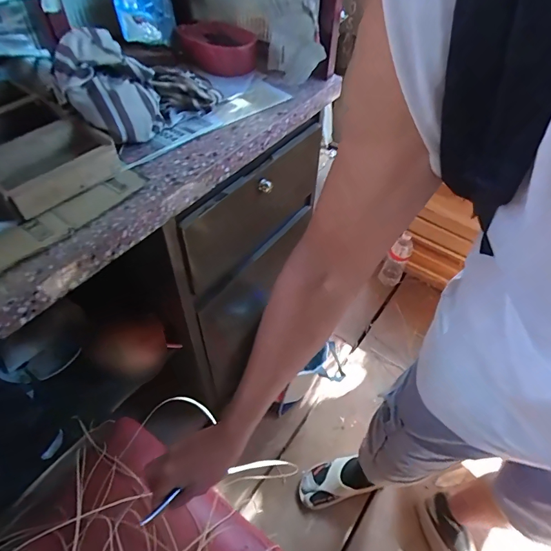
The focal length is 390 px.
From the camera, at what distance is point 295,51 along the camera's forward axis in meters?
0.80

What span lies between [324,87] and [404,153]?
656mm

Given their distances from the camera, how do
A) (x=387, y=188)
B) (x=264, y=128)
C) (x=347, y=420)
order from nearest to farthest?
(x=387, y=188), (x=264, y=128), (x=347, y=420)

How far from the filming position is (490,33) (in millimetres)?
171

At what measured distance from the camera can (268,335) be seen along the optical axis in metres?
0.42

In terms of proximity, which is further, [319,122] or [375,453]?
[319,122]

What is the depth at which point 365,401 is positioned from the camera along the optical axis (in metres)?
1.32

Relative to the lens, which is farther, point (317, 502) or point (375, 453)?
point (317, 502)

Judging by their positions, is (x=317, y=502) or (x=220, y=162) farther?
(x=317, y=502)

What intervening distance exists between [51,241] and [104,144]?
166 mm

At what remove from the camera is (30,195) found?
487 mm

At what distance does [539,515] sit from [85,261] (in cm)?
74.4

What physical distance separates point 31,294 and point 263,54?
0.72 metres

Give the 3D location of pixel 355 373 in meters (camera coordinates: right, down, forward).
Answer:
(0.281, 0.344, 1.353)

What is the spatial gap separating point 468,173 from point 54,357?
0.91 m

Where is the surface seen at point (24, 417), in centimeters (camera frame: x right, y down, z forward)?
(-46.4, 26.3, 71.5)

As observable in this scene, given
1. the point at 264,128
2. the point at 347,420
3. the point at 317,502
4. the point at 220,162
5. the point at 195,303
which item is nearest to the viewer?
the point at 220,162

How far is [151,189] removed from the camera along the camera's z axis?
55.9 centimetres

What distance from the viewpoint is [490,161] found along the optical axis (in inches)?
8.91

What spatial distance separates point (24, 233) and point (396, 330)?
1.24 meters

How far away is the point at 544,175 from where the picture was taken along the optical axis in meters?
0.20

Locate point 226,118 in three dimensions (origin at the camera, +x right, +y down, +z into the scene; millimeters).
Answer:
(-88, -285, 703)

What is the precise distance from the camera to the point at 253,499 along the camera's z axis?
3.445 feet
